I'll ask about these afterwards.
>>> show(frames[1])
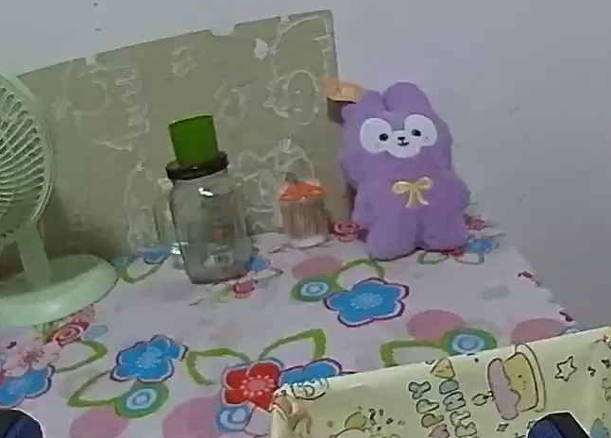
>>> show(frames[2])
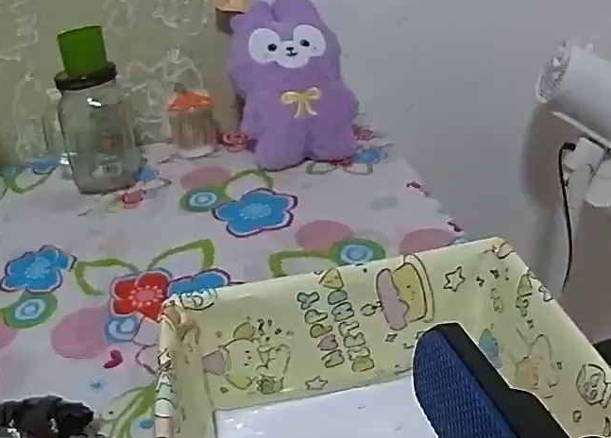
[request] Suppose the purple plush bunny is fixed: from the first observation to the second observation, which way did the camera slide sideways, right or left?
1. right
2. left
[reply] 1.
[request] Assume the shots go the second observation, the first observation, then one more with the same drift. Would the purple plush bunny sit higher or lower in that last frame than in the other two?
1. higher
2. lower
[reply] 2.
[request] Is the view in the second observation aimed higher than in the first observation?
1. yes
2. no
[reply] 2.
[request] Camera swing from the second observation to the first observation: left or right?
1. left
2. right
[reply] 1.
